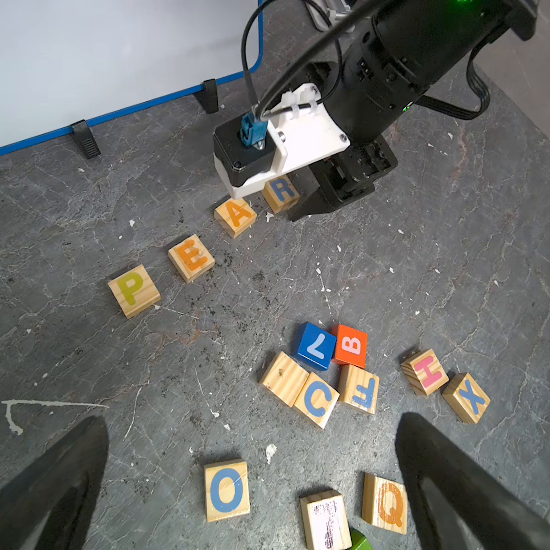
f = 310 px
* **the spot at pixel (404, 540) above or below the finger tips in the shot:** below
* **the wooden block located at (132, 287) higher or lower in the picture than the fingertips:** higher
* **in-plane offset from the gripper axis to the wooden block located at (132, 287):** 9.6cm left and 4.0cm down
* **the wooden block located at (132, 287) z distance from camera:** 24.6cm
